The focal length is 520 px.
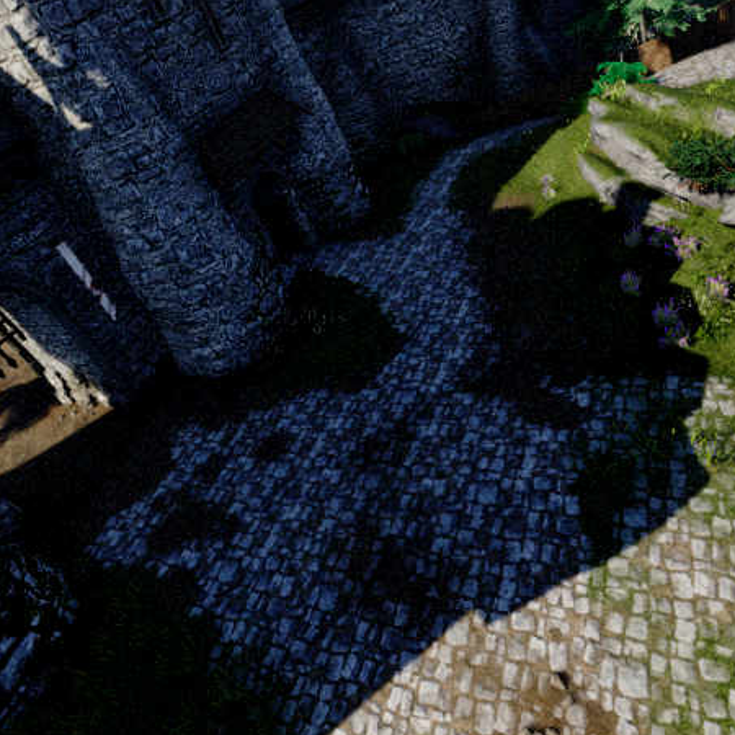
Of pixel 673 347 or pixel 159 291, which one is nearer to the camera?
pixel 673 347

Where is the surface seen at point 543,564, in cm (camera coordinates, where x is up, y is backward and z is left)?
(-361, -993, -324)

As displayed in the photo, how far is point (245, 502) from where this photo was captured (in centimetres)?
1366

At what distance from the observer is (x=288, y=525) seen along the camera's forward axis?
12.7 metres

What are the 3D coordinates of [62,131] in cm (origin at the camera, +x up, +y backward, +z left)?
(639, -1367, 823)

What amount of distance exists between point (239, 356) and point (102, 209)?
6.04m

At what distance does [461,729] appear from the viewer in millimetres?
8596

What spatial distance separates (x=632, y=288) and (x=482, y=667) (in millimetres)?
10452

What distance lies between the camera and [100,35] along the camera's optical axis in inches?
510

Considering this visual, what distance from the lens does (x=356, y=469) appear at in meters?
13.2

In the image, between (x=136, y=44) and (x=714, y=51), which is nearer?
(x=136, y=44)

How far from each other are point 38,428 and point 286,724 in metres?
15.4

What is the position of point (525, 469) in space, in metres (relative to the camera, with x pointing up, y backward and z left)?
(-2.16, -11.42, -3.38)

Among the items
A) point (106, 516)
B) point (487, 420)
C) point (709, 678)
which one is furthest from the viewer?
point (106, 516)

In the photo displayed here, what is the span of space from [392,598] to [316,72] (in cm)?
2367

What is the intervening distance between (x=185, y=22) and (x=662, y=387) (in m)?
16.9

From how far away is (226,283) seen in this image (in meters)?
16.3

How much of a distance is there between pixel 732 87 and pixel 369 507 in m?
16.9

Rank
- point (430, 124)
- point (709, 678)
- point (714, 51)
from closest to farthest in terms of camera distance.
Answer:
point (709, 678), point (714, 51), point (430, 124)

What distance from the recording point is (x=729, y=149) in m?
12.8

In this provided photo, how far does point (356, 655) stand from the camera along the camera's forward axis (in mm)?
9929

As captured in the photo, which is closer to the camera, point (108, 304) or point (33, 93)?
point (33, 93)

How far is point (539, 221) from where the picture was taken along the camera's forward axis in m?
18.6
